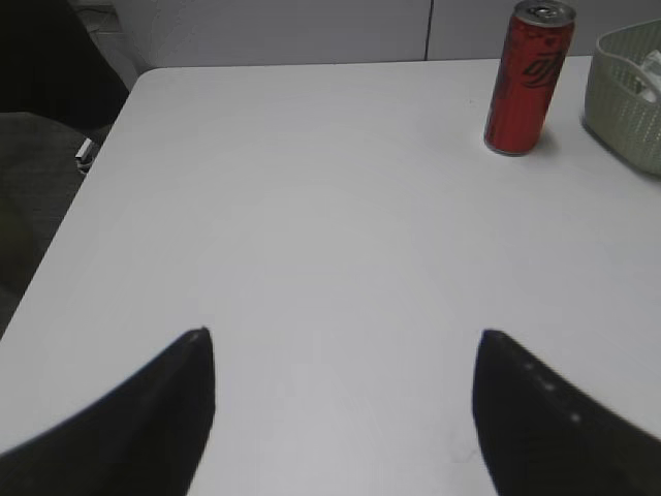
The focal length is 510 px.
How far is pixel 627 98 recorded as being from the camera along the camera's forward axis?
1.576 ft

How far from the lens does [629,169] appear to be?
511mm

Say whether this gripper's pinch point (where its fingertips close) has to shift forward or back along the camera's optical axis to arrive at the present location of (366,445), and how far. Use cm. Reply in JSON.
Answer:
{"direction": "forward", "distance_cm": 21.3}

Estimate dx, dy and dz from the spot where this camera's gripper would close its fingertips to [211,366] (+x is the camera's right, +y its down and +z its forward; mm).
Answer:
(-30, -2, -4)

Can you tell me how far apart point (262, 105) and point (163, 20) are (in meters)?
0.170

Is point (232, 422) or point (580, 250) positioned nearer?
point (232, 422)

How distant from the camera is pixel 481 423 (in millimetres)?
114

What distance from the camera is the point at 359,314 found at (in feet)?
1.318

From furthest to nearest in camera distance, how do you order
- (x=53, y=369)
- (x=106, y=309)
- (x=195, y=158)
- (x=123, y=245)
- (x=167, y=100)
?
1. (x=167, y=100)
2. (x=195, y=158)
3. (x=123, y=245)
4. (x=106, y=309)
5. (x=53, y=369)

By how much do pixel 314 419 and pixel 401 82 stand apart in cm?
44.2

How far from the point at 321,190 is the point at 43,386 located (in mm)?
284

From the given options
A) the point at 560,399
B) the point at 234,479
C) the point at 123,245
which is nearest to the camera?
the point at 560,399

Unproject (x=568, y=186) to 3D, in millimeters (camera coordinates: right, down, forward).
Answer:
(229, -45, 497)

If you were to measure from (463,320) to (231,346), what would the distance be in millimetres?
179

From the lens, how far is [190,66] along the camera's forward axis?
0.680 meters

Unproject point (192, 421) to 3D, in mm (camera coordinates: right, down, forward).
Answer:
(-29, 38, 104)

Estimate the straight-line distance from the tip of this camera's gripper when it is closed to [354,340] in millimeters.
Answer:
271

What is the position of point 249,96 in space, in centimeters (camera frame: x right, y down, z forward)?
(-10.4, -16.8, 62.8)

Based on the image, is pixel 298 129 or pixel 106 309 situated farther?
pixel 298 129

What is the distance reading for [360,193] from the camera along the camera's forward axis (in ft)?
1.640

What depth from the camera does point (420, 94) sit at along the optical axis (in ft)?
2.026

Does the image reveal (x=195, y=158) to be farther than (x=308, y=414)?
Yes

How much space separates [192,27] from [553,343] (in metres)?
0.549

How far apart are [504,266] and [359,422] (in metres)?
0.184

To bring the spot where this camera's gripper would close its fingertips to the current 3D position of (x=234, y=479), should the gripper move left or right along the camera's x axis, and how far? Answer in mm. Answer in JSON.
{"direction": "left", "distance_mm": 64}

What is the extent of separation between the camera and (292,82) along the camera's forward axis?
0.647m

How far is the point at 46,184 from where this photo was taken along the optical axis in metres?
1.526
